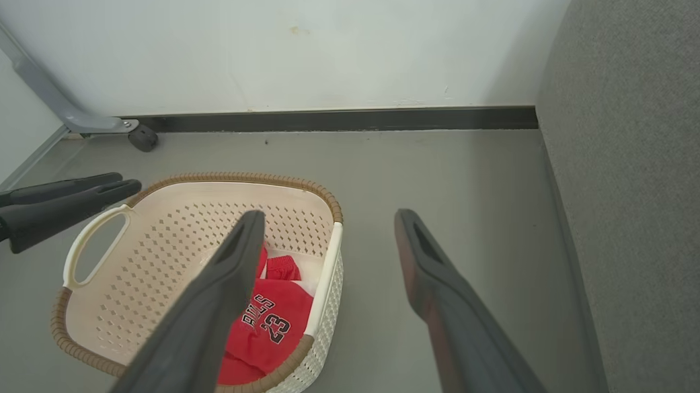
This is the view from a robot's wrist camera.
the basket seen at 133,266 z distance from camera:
41.1 centimetres
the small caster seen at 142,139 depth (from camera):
71.2 centimetres
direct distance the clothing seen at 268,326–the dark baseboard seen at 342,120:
39.9 centimetres
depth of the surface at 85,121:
72.6 centimetres
